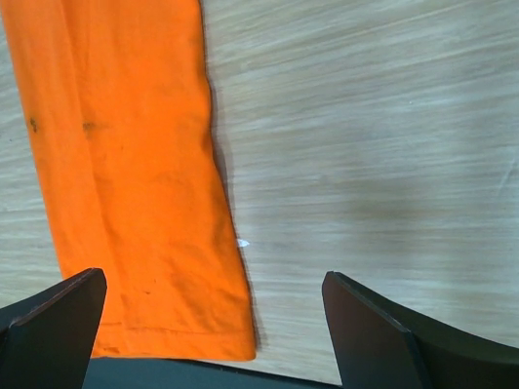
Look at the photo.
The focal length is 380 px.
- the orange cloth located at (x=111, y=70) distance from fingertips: 20.2 cm.
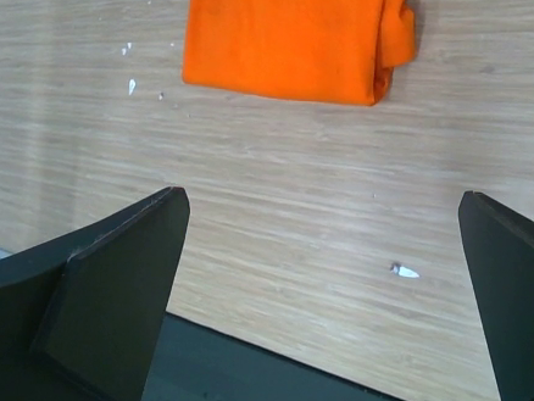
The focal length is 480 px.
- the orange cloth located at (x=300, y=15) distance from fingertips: 26.6 cm.
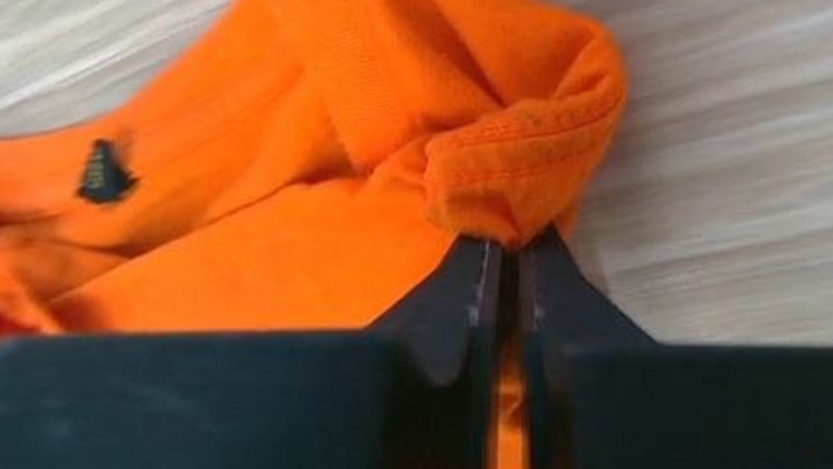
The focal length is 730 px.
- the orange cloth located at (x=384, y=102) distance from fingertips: 3.8 cm.
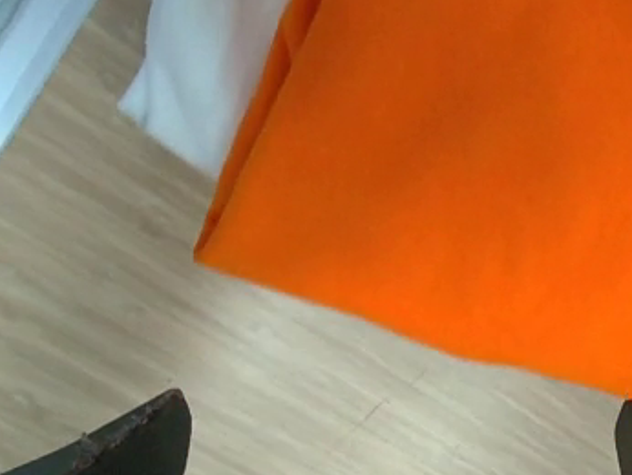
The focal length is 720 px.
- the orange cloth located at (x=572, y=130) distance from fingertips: 10.2 cm.
